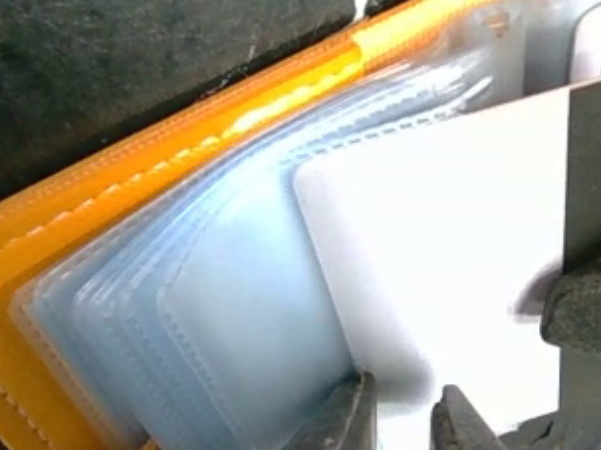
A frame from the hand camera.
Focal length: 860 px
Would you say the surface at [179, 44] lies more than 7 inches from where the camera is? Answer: No.
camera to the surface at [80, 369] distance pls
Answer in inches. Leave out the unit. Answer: 4.0
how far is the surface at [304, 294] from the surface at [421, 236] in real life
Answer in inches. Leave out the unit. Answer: 0.7
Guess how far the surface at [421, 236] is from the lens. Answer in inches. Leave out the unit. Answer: 4.6
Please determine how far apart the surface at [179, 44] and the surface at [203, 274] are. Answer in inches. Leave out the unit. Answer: 1.0
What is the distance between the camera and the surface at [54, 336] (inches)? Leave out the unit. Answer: 3.8
